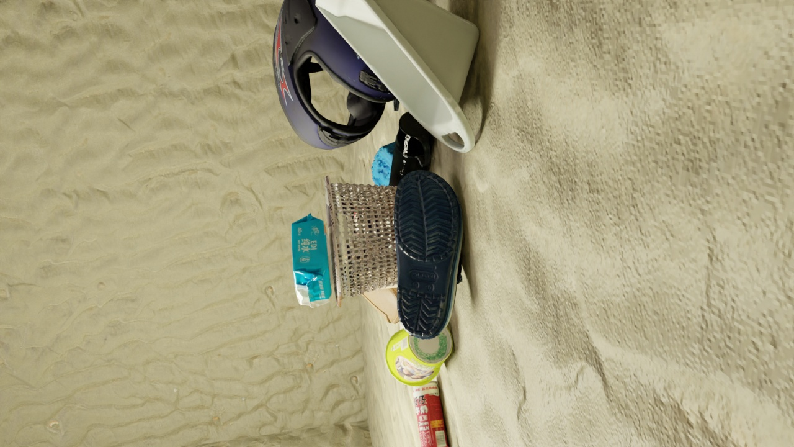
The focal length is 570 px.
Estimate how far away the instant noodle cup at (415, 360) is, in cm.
101.9
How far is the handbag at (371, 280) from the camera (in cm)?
136.6
